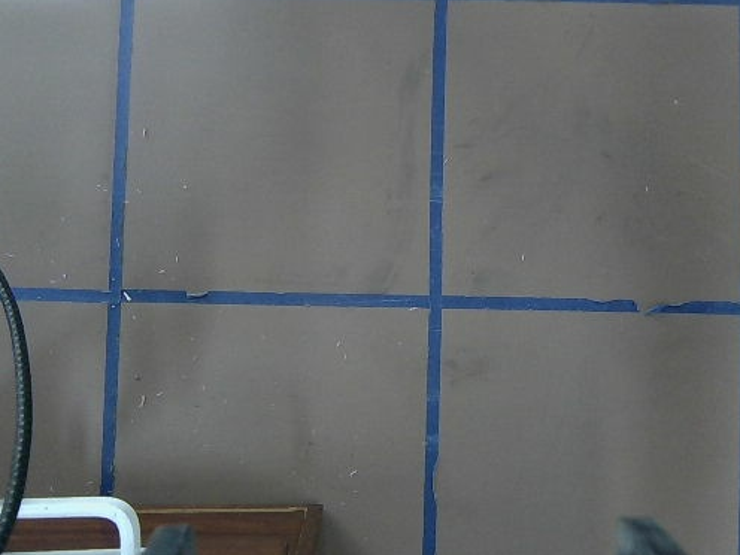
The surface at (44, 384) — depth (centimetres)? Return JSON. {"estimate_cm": 51.7}
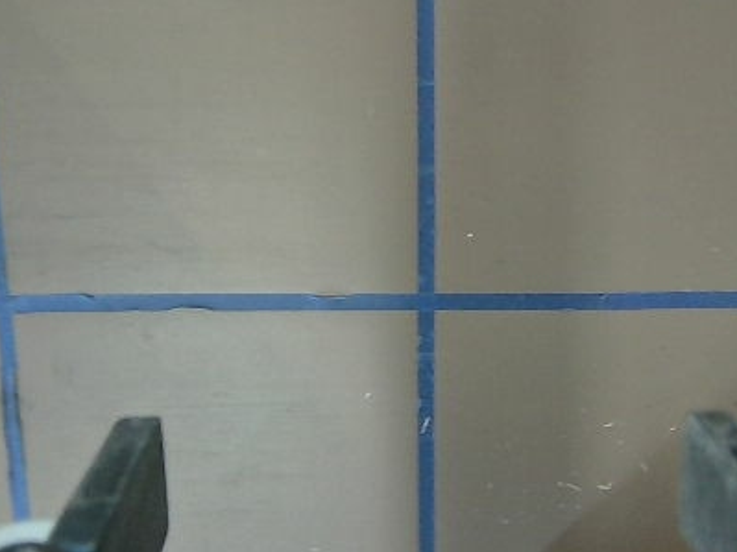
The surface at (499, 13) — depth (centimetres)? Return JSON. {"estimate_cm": 44.8}
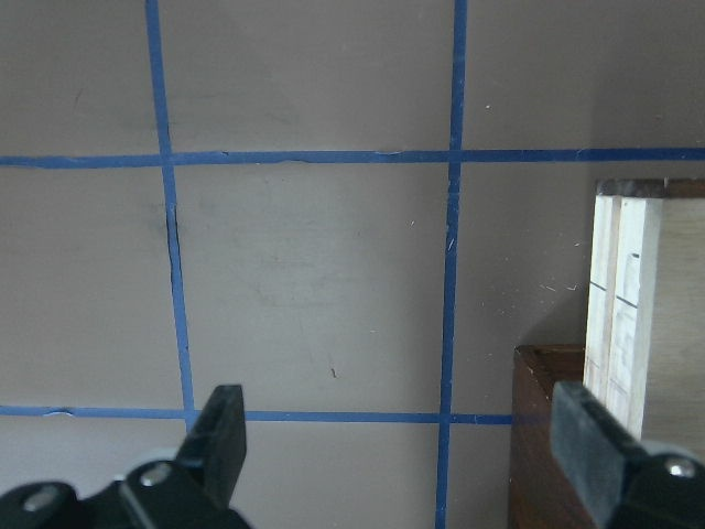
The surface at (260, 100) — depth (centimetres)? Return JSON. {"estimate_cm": 41.4}
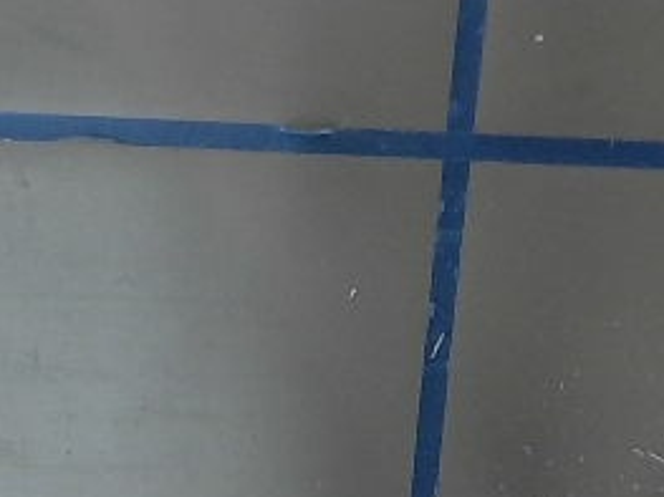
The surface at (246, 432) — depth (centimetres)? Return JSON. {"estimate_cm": 44.3}
